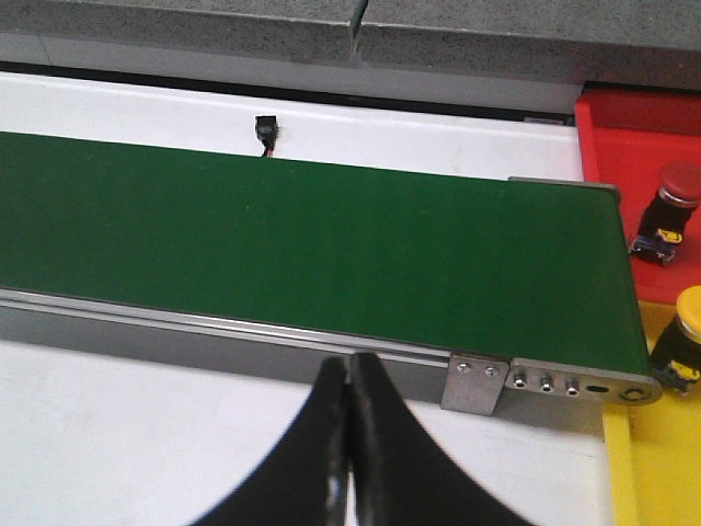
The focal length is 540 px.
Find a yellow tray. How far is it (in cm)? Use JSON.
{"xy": [653, 441], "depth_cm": 33.8}
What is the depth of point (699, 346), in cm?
31.8
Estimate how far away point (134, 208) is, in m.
0.389
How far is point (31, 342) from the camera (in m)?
0.396
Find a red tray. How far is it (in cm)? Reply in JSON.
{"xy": [633, 132], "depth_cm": 53.1}
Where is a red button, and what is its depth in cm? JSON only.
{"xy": [680, 175], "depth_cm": 38.1}
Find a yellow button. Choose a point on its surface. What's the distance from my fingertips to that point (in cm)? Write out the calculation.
Where the fingertips would meet: pixel (361, 398), depth ≈ 11.7 cm
Yellow button: pixel (690, 298), depth ≈ 31.8 cm
Ahead = object depth - fingertip depth = 31.8 - 11.7 = 20.1 cm
Right of the fingertips ≈ 19.7 cm
Down from the fingertips ≈ -0.4 cm
Straight-line distance = √(ahead² + right² + down²) = √(20.1² + 19.7² + (-0.4)²) = 28.1 cm
